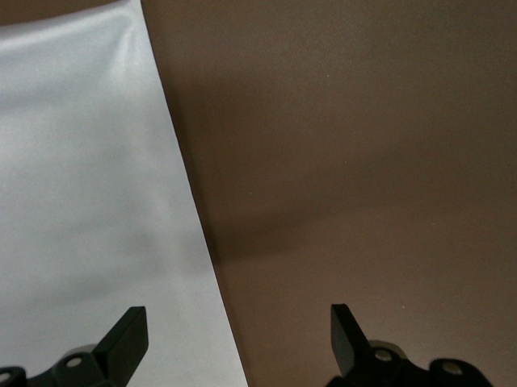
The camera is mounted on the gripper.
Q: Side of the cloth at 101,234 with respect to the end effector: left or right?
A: left
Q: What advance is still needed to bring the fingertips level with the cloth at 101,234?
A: 6.9 cm
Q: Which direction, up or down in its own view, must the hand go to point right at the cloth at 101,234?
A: up
